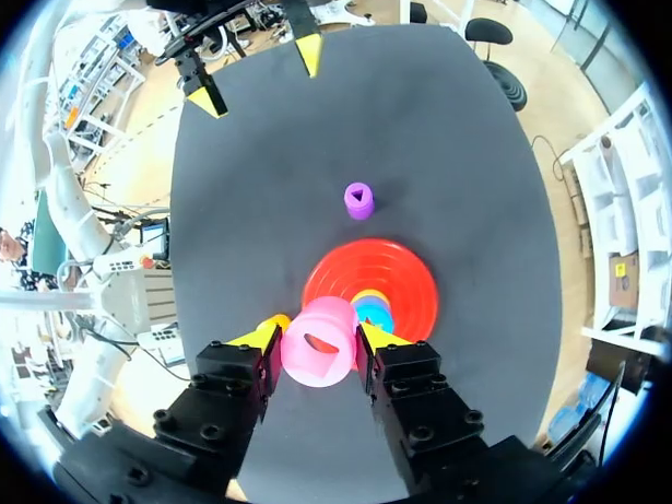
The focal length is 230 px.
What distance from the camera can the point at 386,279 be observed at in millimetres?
270

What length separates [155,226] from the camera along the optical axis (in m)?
0.81

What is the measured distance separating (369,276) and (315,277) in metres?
0.07

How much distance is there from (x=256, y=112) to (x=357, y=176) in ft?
0.76

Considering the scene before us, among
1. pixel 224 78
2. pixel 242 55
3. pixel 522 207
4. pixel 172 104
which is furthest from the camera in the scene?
pixel 172 104

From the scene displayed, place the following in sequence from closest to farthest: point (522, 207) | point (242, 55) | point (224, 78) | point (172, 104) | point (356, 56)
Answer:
point (522, 207), point (356, 56), point (224, 78), point (242, 55), point (172, 104)

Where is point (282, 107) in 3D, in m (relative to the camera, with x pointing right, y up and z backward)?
(-0.091, 0.250, -0.336)

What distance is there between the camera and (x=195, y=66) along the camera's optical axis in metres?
0.12

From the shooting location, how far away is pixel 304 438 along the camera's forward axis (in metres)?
0.29

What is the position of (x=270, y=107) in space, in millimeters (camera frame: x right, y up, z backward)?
(-114, 256, -340)

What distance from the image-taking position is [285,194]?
323 millimetres

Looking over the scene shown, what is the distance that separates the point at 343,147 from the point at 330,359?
299mm

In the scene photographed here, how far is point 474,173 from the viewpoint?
0.914 ft

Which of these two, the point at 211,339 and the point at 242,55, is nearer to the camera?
the point at 211,339

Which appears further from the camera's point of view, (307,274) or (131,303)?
(131,303)

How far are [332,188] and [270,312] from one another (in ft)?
0.64

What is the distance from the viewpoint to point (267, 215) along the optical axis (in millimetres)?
325

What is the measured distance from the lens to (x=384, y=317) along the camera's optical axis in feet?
0.63

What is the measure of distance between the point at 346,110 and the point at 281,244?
233 mm

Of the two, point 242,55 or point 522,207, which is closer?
point 522,207

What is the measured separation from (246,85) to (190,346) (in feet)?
1.71

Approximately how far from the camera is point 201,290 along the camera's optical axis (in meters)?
0.34

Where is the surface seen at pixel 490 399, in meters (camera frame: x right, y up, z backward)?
(0.245, -0.235, -0.247)
